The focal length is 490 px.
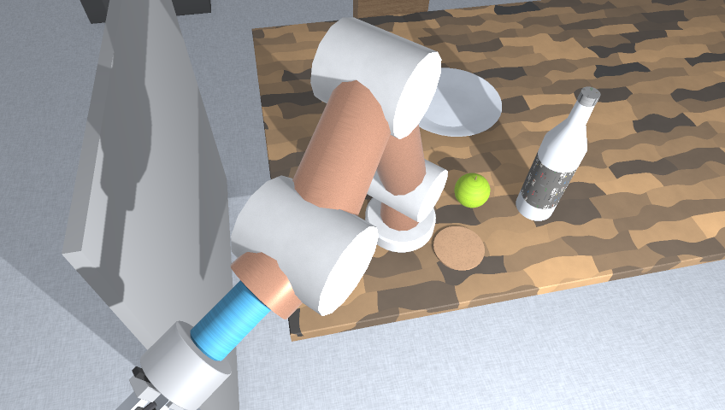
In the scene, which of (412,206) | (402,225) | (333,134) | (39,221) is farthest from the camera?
(39,221)

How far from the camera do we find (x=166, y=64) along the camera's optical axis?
110.0cm

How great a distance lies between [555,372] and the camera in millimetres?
1445

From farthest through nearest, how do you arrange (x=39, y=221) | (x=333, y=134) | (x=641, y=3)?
(x=39, y=221) → (x=641, y=3) → (x=333, y=134)

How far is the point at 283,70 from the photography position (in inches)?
50.18

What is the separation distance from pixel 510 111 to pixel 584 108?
41.4 centimetres

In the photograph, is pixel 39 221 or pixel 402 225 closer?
pixel 402 225

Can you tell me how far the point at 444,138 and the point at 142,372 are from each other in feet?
2.78

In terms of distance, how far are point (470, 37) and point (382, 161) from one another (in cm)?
83.9

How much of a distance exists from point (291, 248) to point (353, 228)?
6.3 cm

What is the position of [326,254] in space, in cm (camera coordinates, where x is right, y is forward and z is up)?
(-3.4, 45.5, -4.6)

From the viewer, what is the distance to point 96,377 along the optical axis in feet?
4.62

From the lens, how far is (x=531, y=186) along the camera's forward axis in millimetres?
943

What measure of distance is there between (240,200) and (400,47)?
1383mm

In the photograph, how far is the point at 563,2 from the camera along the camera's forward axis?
1.50 metres

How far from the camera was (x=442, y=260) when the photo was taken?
93.1 centimetres

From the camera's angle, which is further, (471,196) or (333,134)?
(471,196)

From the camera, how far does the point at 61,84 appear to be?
2.19m

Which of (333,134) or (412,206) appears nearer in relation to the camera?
(333,134)

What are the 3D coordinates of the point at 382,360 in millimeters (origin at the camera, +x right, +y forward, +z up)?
(60, 1456, -466)

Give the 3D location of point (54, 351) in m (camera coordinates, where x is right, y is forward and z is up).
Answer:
(-0.918, 1.452, -0.437)

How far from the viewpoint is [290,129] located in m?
1.14

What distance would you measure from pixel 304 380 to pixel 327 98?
41.80 inches
